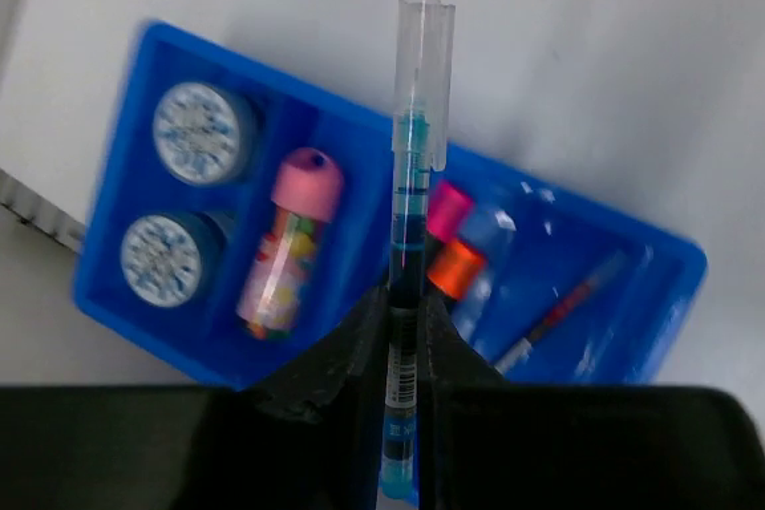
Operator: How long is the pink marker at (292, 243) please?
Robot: Roughly 5.3 in.
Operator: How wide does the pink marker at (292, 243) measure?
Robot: Just about 1.4 in.
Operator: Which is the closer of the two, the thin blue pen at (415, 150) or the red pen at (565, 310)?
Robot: The thin blue pen is nearer.
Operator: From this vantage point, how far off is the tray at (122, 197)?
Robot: The depth is 13.3 in.
